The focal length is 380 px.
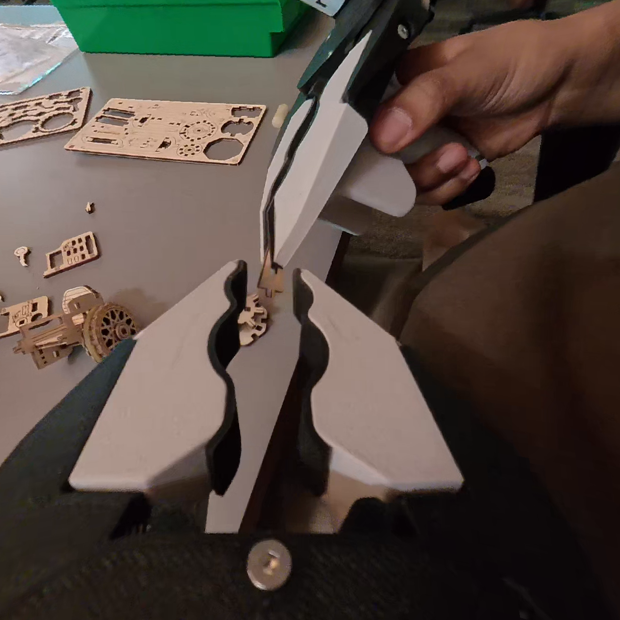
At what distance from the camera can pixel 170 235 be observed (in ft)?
0.855

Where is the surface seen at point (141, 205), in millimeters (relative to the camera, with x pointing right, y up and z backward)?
(-132, 81, -280)

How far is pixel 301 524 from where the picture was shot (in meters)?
0.162

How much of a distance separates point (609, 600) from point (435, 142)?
0.613 feet

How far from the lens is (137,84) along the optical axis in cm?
39.8

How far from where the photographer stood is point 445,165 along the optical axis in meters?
0.201

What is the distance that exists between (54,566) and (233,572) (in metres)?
0.026

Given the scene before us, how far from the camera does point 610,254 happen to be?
154 millimetres

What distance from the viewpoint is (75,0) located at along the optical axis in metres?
0.403

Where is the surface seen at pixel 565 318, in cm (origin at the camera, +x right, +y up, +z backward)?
(9.2, -0.3, -15.0)

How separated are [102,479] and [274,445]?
124 mm

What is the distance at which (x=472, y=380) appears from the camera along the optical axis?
15.3 cm

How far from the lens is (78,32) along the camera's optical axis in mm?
437

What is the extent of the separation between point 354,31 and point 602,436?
18.2 centimetres

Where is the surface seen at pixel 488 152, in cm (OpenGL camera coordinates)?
(9.9, 9.0, -22.6)

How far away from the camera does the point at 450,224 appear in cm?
33.2
